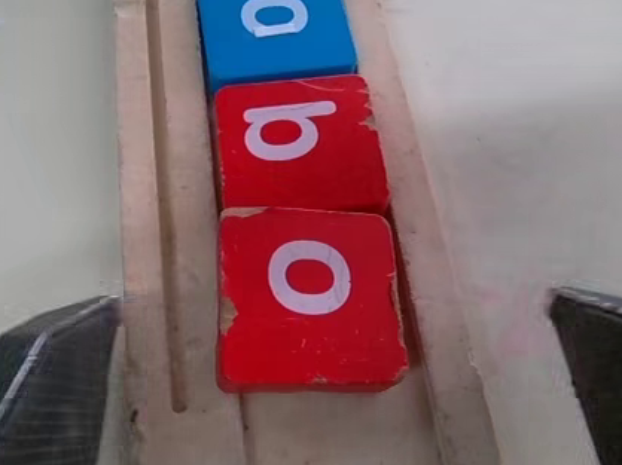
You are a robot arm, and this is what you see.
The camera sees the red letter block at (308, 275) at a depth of 9.9 centimetres.
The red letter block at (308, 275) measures 2.9 centimetres across.
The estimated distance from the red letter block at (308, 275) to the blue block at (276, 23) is 6.2 centimetres.
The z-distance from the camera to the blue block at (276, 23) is 12.7 centimetres.
